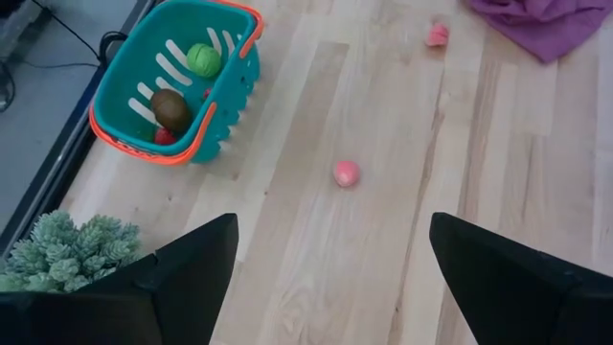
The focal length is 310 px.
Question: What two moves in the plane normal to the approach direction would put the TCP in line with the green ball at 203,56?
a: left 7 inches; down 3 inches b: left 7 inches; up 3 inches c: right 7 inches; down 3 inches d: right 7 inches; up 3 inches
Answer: b

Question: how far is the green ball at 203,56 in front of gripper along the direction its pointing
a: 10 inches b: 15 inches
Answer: b

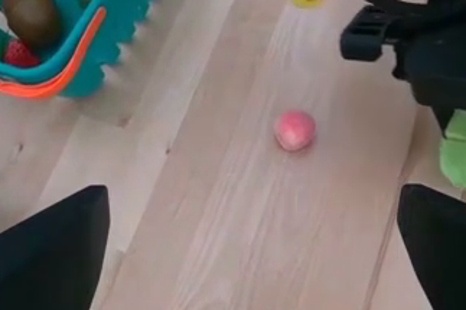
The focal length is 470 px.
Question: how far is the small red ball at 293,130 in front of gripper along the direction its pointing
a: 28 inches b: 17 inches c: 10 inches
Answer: c

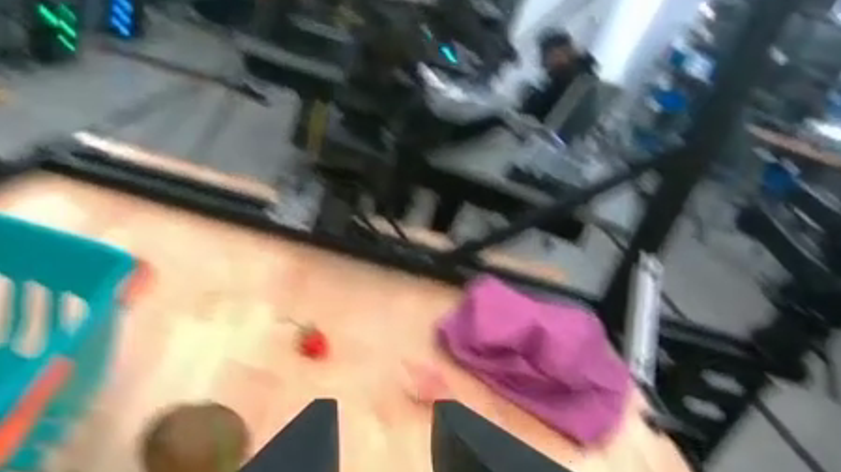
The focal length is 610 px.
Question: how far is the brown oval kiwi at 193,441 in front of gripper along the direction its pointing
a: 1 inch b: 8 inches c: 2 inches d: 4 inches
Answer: b

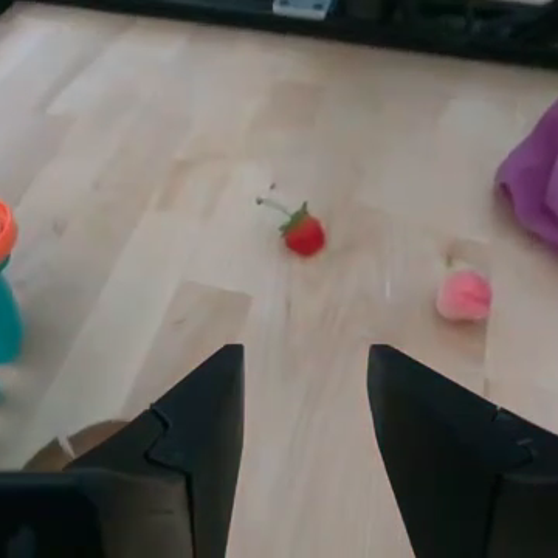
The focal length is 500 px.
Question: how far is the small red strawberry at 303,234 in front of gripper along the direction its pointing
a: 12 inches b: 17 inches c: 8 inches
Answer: c

